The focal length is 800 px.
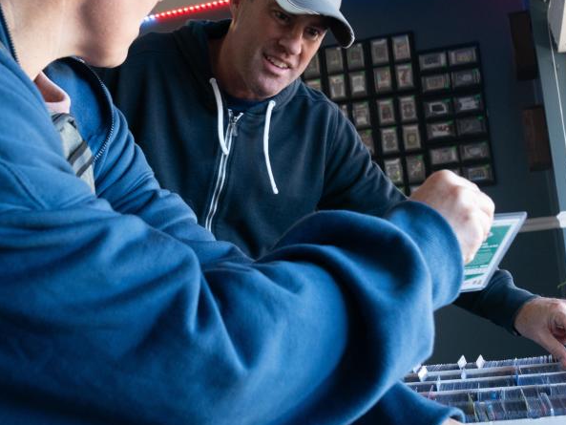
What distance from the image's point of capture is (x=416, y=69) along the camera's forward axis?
506 cm

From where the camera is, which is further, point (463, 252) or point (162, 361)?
point (463, 252)

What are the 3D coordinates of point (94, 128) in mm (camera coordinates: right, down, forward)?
(-250, -111, 1045)

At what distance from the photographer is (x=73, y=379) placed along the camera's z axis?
1.64ft

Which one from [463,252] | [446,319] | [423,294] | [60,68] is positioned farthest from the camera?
[446,319]

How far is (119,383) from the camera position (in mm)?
502

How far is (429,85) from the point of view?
5.02m

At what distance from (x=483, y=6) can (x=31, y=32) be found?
4622 millimetres

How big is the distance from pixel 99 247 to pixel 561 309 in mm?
1039

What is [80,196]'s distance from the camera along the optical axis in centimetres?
56

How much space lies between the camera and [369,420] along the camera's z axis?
80cm

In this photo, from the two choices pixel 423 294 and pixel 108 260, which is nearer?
pixel 108 260

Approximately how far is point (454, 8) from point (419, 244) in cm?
466

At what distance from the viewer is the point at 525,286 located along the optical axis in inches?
189

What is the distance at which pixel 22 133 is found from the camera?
21.4 inches

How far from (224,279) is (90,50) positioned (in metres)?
0.39

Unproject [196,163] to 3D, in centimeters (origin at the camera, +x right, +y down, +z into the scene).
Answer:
(-19, -11, 177)

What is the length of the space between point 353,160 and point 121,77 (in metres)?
0.58

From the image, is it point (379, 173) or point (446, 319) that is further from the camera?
point (446, 319)

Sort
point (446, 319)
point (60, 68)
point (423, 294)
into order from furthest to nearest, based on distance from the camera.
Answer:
point (446, 319) > point (60, 68) > point (423, 294)

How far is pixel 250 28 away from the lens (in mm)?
1782

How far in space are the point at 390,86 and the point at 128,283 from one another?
4.73m

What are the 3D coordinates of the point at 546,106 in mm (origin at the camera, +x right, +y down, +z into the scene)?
(1432, -581, 4440)
